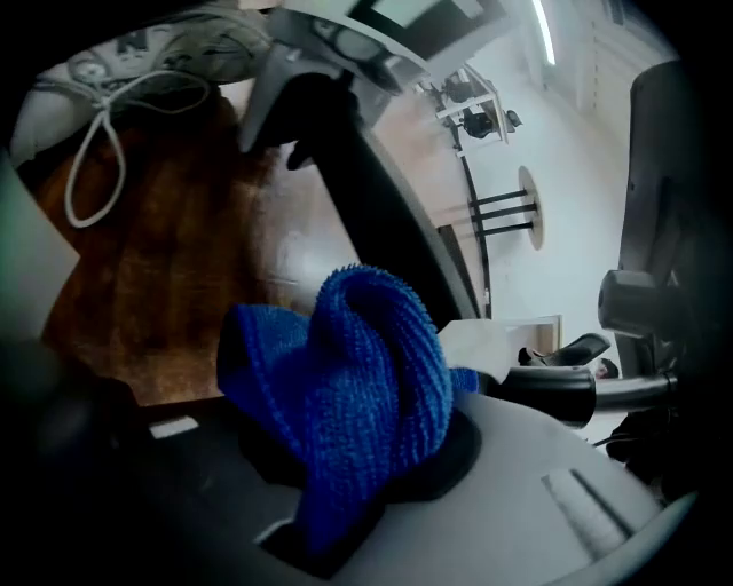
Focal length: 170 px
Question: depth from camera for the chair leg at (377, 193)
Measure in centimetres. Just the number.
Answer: 9

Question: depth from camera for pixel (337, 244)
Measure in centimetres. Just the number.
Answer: 23

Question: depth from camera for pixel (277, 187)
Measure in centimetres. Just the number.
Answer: 17

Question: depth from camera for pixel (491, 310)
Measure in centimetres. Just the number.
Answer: 196

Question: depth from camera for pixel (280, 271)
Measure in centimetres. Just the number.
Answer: 17

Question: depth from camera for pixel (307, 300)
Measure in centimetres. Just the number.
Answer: 19

